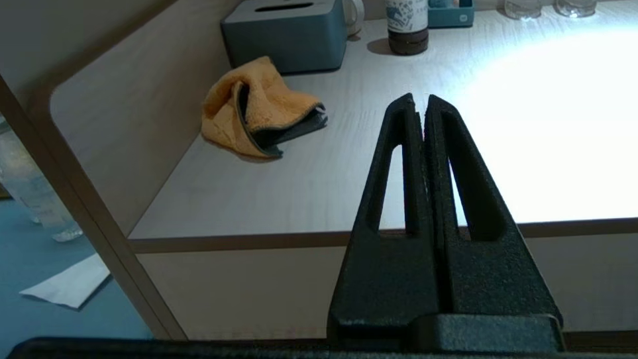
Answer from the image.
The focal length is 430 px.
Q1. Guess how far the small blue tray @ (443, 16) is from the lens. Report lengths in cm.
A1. 73.1 cm.

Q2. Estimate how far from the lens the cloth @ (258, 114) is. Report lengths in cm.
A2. 47.9 cm.

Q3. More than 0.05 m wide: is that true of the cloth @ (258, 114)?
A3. Yes.

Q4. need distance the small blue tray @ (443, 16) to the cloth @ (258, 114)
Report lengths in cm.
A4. 39.0 cm.

